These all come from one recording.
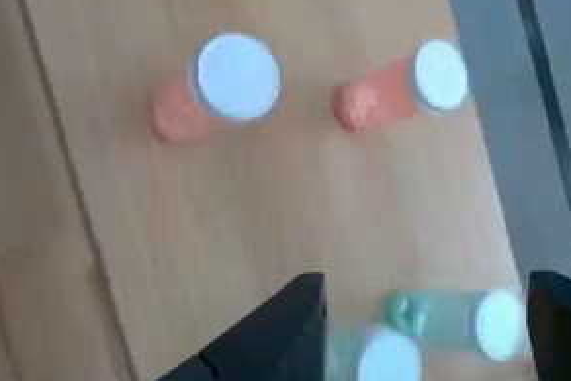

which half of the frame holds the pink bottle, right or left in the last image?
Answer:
right
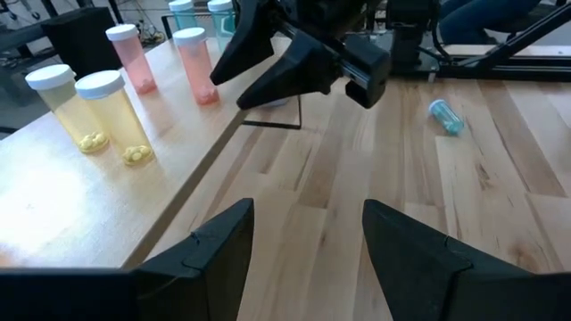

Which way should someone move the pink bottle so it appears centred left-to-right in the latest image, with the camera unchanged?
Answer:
right
